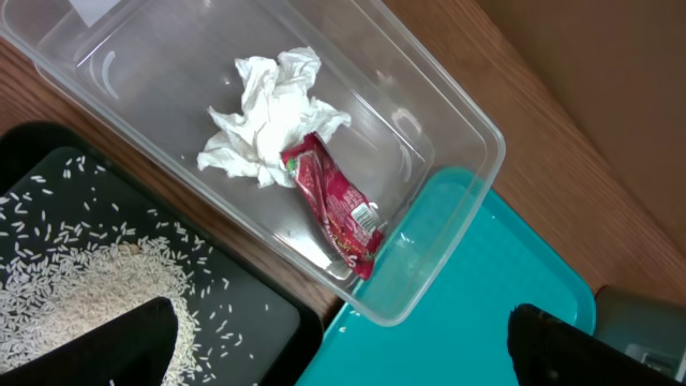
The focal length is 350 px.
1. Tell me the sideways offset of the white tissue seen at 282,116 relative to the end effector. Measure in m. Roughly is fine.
Laterally, the white tissue seen at 282,116 lies away from the gripper tips by 0.05 m to the left.
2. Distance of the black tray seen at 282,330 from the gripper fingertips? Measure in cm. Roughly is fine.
The separation between the fingertips and the black tray seen at 282,330 measures 25 cm.
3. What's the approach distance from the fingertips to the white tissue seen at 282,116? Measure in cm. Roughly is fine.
In the gripper's forward direction, the gap from the tips to the white tissue seen at 282,116 measures 20 cm.
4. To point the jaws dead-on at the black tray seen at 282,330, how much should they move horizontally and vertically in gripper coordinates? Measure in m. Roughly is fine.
The alignment correction needed for the black tray seen at 282,330 in the gripper frame is 0.06 m to the left and 0.18 m down.
